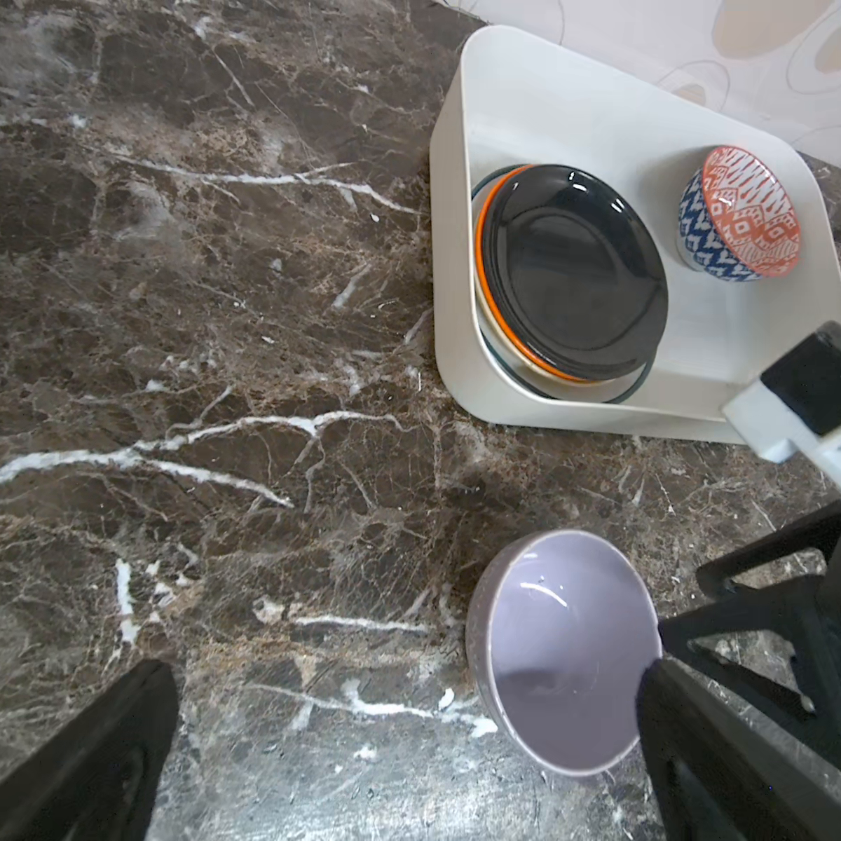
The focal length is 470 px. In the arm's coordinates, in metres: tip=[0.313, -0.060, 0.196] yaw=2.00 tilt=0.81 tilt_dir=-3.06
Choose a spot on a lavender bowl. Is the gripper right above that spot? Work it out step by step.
Lavender bowl: pixel (563, 657)
Where the gripper would land: (287, 613)
Error right in the image ≈ 0.174 m
Error up in the image ≈ -0.030 m
Image right, in the arm's axes = (cos(yaw), sin(yaw)) = (cos(2.00), sin(2.00)) = (-0.416, 0.909)
Image up, in the arm's axes = (-sin(yaw), cos(yaw)) = (-0.909, -0.416)
Move = error right × image right + error up × image up = 0.174 × (-0.416, 0.909) + (-0.030) × (-0.909, -0.416) = (-0.045, 0.171) m
Target = tip + move = (0.313, -0.060) + (-0.045, 0.171) = (0.268, 0.111) m
Length of the move = √((-0.045)² + 0.171²) = 0.177 m
Lined up (within 0.02 m)? 0.177 ≥ 0.02, so no
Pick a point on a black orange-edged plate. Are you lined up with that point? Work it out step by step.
Black orange-edged plate: pixel (577, 268)
Where the gripper would land: (287, 613)
Error right in the image ≈ 0.186 m
Error up in the image ≈ 0.215 m
Image right, in the arm's axes = (cos(yaw), sin(yaw)) = (cos(2.00), sin(2.00)) = (-0.416, 0.909)
Image up, in the arm's axes = (-sin(yaw), cos(yaw)) = (-0.909, -0.416)
Move = error right × image right + error up × image up = 0.186 × (-0.416, 0.909) + 0.215 × (-0.909, -0.416) = (-0.273, 0.080) m
Target = tip + move = (0.313, -0.060) + (-0.273, 0.080) = (0.040, 0.020) m
Length of the move = √((-0.273)² + 0.080²) = 0.284 m
Lined up (within 0.02 m)? 0.284 ≥ 0.02, so no
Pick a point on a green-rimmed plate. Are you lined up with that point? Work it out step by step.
Green-rimmed plate: pixel (623, 387)
Where the gripper would land: (287, 613)
Error right in the image ≈ 0.225 m
Error up in the image ≈ 0.138 m
Image right, in the arm's axes = (cos(yaw), sin(yaw)) = (cos(2.00), sin(2.00)) = (-0.416, 0.909)
Image up, in the arm's axes = (-sin(yaw), cos(yaw)) = (-0.909, -0.416)
Move = error right × image right + error up × image up = 0.225 × (-0.416, 0.909) + 0.138 × (-0.909, -0.416) = (-0.219, 0.147) m
Target = tip + move = (0.313, -0.060) + (-0.219, 0.147) = (0.094, 0.087) m
Length of the move = √((-0.219)² + 0.147²) = 0.264 m
Lined up (within 0.02 m)? 0.264 ≥ 0.02, so no
